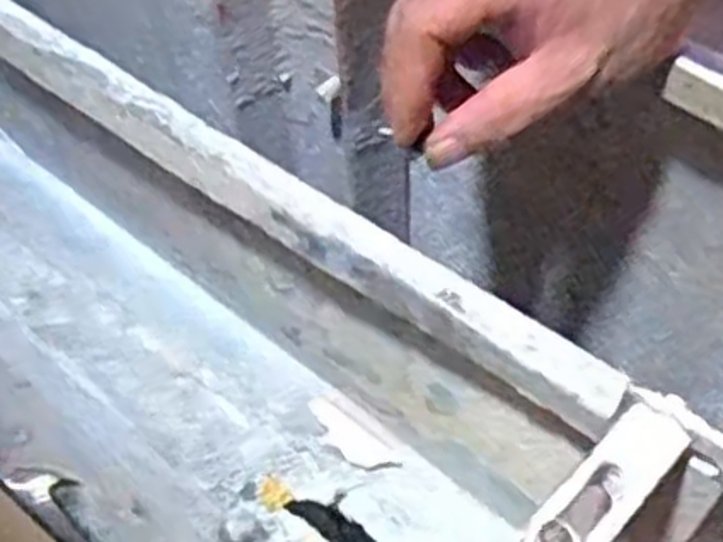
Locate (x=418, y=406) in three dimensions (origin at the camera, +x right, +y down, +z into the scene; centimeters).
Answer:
(3.0, 7.2, 55.3)

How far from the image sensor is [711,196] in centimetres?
46.7

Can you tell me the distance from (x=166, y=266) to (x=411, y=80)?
12.18 inches

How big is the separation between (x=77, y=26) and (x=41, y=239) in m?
0.193

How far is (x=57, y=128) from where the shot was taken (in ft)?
2.106

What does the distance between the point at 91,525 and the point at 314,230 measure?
0.196 metres

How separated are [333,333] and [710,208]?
20.6cm

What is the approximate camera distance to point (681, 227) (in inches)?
19.25

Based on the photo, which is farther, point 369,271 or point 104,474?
point 104,474

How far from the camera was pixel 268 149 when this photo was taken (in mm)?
648

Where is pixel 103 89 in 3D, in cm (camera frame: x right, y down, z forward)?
(-13.5, -9.5, 55.7)

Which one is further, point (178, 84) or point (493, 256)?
point (178, 84)

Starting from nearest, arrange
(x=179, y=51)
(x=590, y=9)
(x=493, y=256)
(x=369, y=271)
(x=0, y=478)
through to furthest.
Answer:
(x=590, y=9) < (x=369, y=271) < (x=0, y=478) < (x=493, y=256) < (x=179, y=51)

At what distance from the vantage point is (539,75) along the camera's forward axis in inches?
15.45

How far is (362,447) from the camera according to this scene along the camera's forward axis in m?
0.576

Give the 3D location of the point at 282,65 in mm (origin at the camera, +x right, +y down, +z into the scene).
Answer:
(-46, -117, 610)

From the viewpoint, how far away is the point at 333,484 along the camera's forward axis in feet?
1.869

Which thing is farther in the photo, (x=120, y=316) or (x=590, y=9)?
(x=120, y=316)

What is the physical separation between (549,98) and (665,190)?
4.43 inches

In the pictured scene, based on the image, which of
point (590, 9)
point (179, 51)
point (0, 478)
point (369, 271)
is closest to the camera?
point (590, 9)

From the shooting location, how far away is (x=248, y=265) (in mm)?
588

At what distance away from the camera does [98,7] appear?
2.482 feet

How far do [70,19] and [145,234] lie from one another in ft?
0.739
